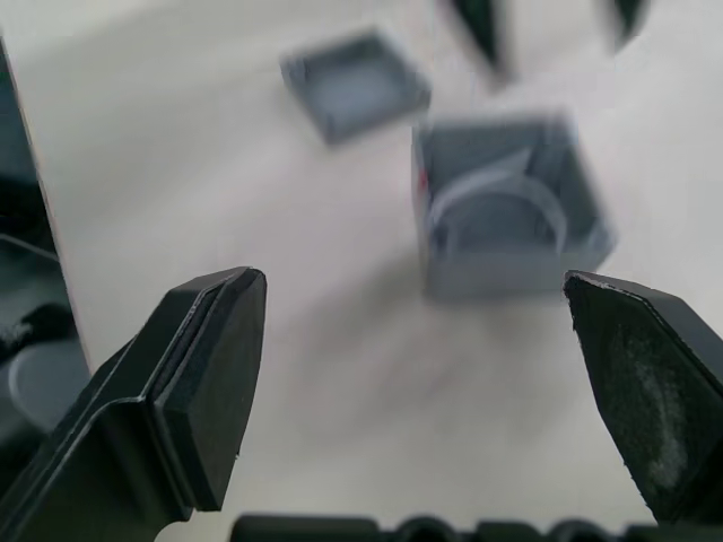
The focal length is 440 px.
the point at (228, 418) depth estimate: 7.2 cm
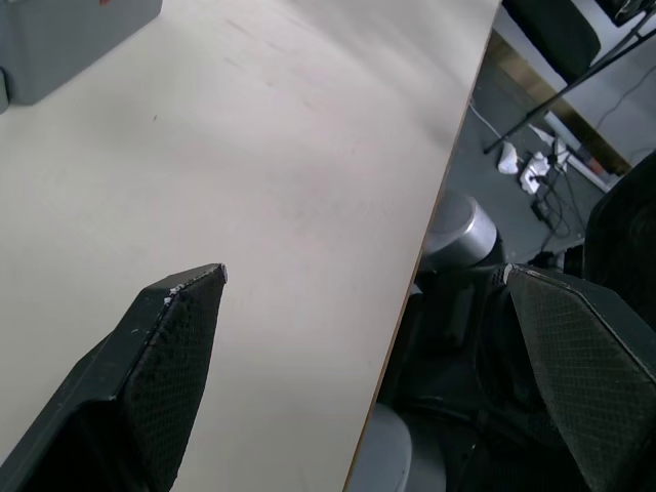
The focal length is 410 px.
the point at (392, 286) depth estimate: 17.9 cm
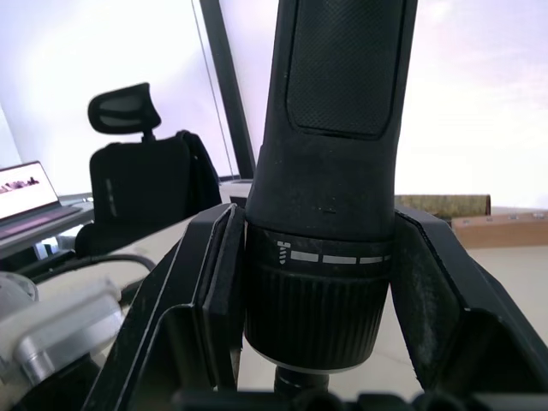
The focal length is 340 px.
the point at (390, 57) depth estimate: 7.6 cm
